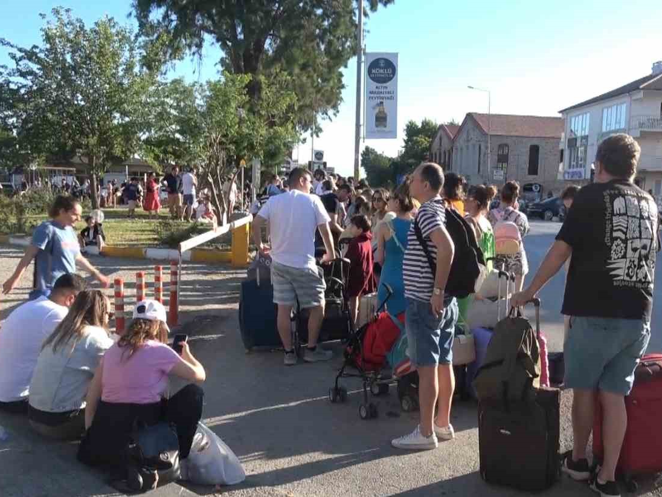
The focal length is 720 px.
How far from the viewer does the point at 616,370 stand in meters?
3.91

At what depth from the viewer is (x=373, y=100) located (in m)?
16.9

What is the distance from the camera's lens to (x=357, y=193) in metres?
13.2

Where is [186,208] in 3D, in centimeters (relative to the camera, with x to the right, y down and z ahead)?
(-483, -134, 2411)

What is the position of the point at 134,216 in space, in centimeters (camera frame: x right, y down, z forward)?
(-753, -122, 2777)

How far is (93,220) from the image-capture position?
1538 centimetres

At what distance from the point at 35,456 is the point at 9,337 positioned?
37.5 inches

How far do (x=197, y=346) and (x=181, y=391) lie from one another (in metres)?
3.52

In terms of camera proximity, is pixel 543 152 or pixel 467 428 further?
pixel 543 152

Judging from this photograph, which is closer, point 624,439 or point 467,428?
point 624,439

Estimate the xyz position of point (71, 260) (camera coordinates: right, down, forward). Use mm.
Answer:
(-2281, 104, 6367)

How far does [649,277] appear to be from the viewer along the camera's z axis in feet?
12.7

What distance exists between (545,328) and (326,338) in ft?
9.90

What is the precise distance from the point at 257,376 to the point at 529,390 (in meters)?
3.18

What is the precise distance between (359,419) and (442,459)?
95 centimetres

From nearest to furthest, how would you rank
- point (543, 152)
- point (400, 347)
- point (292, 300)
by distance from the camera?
1. point (400, 347)
2. point (292, 300)
3. point (543, 152)

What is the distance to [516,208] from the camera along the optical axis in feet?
28.8

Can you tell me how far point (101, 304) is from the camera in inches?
193

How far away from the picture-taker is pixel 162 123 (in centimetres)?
2047

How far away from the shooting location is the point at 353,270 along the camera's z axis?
753 centimetres

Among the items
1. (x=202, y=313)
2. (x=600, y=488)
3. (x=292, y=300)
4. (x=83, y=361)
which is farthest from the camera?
(x=202, y=313)

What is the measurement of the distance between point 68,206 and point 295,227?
2.02 meters
